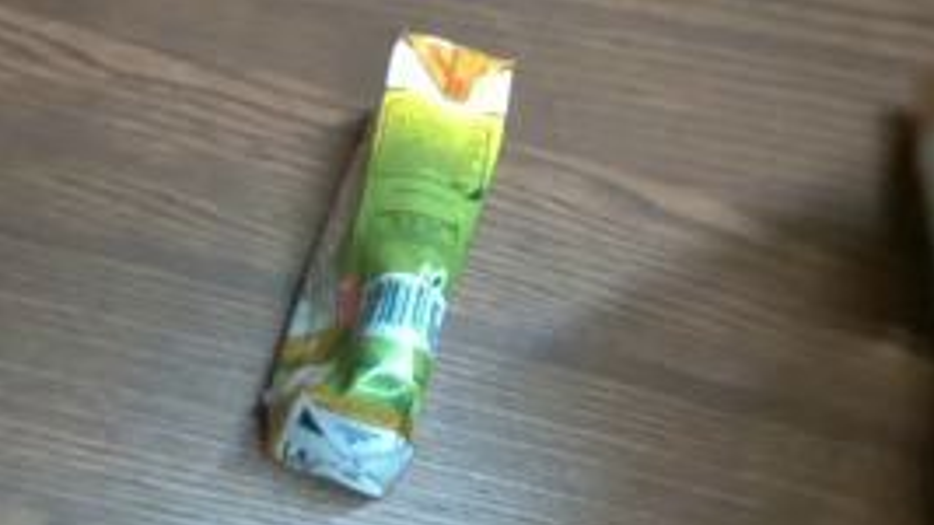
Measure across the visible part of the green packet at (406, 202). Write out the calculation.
Physical size: about 13.9 cm
Endpoints: (322, 478), (455, 46)
Size in pixels = sqrt((455 - 322)^2 + (478 - 46)^2) = 452 px
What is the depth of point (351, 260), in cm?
33.3
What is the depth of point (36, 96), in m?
0.366
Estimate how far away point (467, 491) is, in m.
0.365
